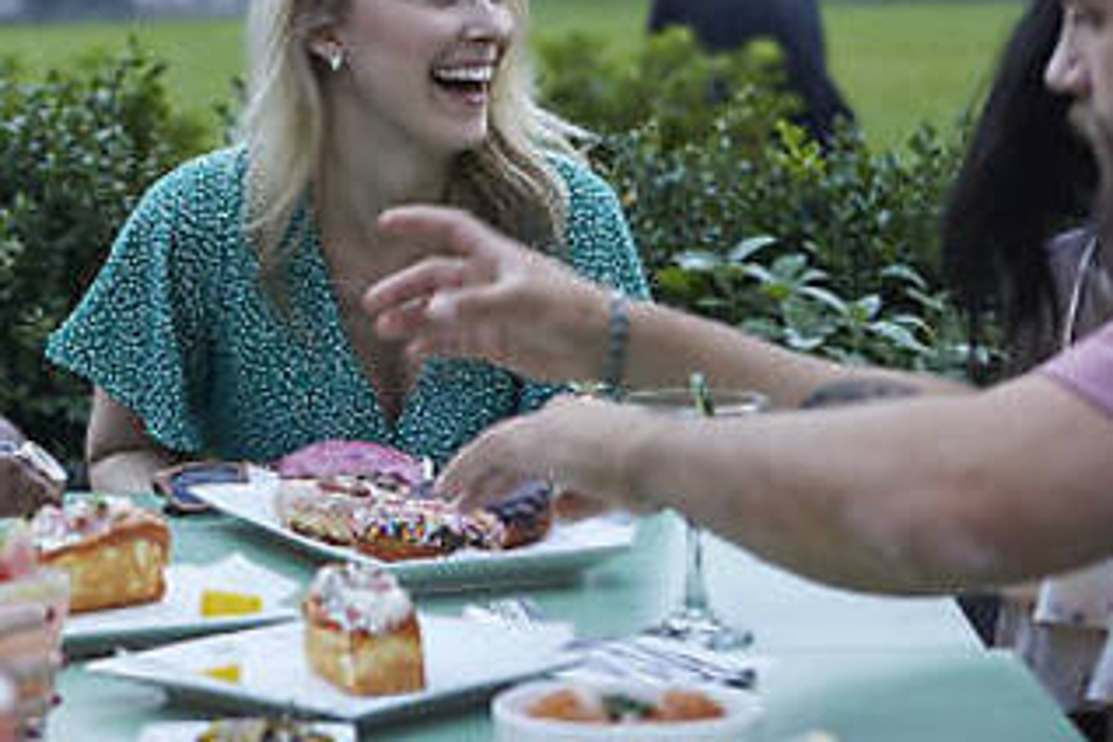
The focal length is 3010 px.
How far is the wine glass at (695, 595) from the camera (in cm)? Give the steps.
Edge pixels: (693, 375), (686, 647)
Physical size ≈ 25.4 cm
Size in pixels = √((693 − 686)² + (647 − 375)²) = 272 px
Distance from the camera = focal length × physical size / size in pixels = 3010 × 25.4 / 272 = 281.1 cm
